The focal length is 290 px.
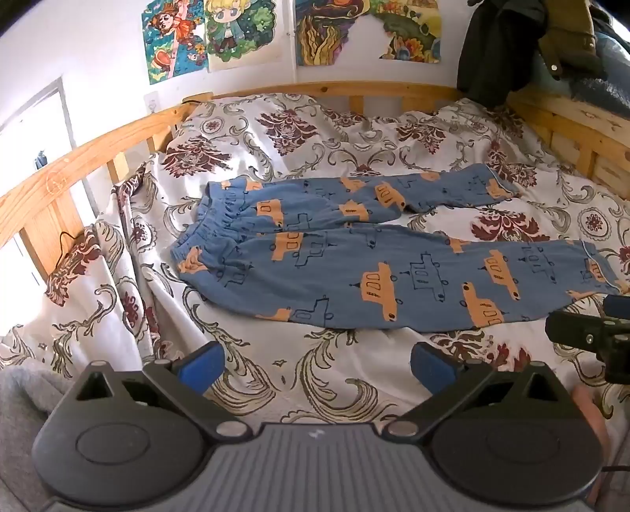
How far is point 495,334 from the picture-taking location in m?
0.264

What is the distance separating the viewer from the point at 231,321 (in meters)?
0.290

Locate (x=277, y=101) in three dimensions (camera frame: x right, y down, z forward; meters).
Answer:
(-0.115, -0.494, 0.734)

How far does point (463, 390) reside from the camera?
7.1 centimetres

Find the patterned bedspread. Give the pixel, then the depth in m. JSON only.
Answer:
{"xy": [315, 378], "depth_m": 0.238}

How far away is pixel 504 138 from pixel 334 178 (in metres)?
0.510

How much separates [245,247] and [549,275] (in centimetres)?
43.2

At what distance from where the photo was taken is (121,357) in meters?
0.199

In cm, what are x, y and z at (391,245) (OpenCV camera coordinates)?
(10.3, -3.8, 39.5)

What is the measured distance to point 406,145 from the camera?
0.648 metres

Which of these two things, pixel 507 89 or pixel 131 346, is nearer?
pixel 131 346

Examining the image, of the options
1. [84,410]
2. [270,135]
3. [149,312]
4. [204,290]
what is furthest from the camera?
[270,135]

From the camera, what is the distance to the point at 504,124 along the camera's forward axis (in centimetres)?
66.9

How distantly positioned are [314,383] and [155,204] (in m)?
0.322

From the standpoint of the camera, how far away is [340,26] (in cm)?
72.5

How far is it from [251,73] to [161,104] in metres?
0.363

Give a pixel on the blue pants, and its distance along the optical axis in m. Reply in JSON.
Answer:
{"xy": [354, 252], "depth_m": 0.380}

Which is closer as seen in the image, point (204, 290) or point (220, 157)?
point (204, 290)

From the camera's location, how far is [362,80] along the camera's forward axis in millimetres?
849
